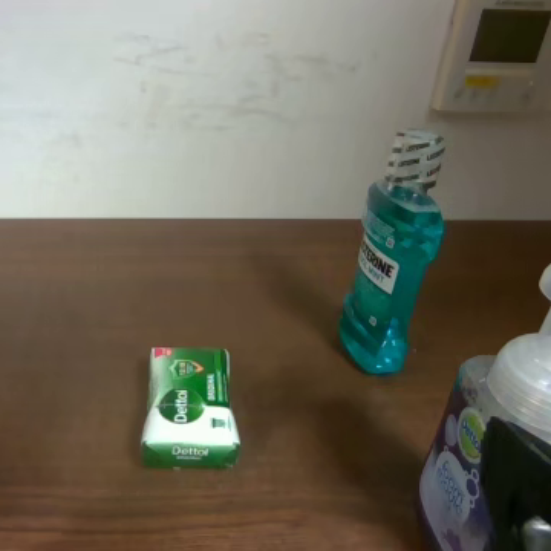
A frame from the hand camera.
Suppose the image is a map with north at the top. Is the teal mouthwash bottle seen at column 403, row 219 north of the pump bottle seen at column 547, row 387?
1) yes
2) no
1)
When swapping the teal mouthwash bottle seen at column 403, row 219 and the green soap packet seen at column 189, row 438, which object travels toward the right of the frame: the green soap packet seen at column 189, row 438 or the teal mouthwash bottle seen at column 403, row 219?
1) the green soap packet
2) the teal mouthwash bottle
1)
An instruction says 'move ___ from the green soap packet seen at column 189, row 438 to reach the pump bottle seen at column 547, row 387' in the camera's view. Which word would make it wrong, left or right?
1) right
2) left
2)
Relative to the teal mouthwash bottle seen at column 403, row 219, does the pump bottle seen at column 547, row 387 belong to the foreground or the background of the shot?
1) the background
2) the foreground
2)
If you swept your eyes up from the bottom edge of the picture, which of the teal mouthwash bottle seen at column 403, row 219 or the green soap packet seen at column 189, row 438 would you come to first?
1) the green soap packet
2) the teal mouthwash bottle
1)
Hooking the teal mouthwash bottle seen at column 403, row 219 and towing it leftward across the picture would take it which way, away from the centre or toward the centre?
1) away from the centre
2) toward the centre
2)
